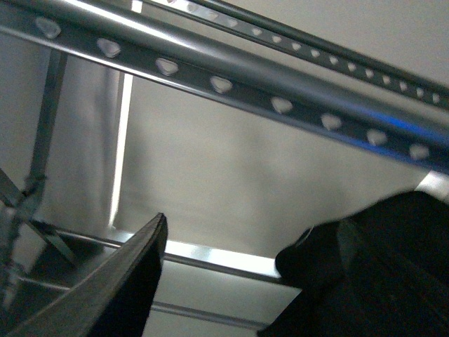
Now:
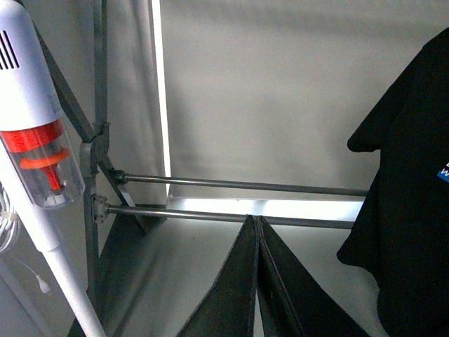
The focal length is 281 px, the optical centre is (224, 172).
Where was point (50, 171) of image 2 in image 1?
out of view
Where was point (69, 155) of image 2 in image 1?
out of view
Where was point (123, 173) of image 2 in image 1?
[54, 227]
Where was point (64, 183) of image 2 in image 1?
out of view
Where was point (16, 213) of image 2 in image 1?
out of view
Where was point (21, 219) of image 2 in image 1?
out of view
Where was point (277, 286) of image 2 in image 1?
on the gripper
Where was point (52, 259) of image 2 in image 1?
out of view
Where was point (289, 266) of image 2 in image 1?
on the gripper
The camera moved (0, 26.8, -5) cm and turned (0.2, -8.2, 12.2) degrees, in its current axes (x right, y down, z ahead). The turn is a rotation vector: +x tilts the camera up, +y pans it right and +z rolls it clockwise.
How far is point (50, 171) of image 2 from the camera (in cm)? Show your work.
In image 1: out of view, so can't triangulate
Depth ~ 46.6 cm
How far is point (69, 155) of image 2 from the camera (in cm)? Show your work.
In image 1: out of view, so can't triangulate
Depth ~ 48.8 cm
